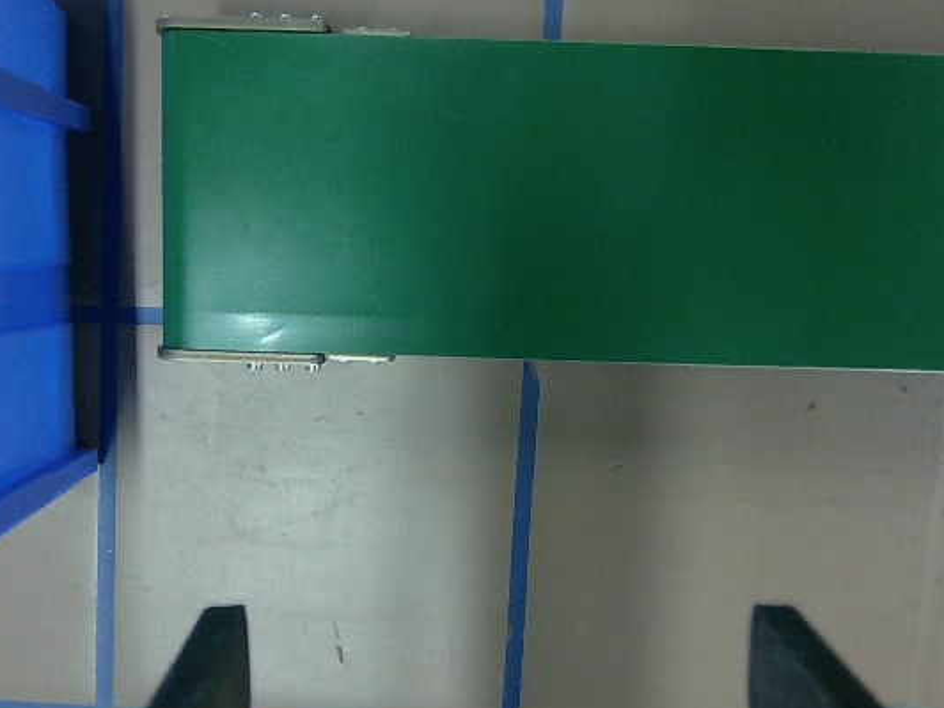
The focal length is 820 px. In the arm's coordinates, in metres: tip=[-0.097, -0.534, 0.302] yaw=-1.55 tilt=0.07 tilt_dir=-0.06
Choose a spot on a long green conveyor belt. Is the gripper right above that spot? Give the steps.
Long green conveyor belt: pixel (380, 197)
Spot straight below the gripper: (466, 403)
Error right in the picture ≈ -0.041 m
Error up in the picture ≈ 0.110 m
Picture right, in the arm's axes = (cos(yaw), sin(yaw)) = (cos(-1.55), sin(-1.55)) = (0.021, -1.000)
Picture up, in the arm's axes = (-sin(yaw), cos(yaw)) = (1.000, 0.021)
Move = error right × picture right + error up × picture up = -0.041 × (0.021, -1.000) + 0.110 × (1.000, 0.021) = (0.109, 0.043) m
Goal = tip + move = (-0.097, -0.534) + (0.109, 0.043) = (0.012, -0.491) m
Length of the move = √(0.109² + 0.043²) = 0.117 m
Lined up (within 0.02 m)? 0.117 ≥ 0.02, so no
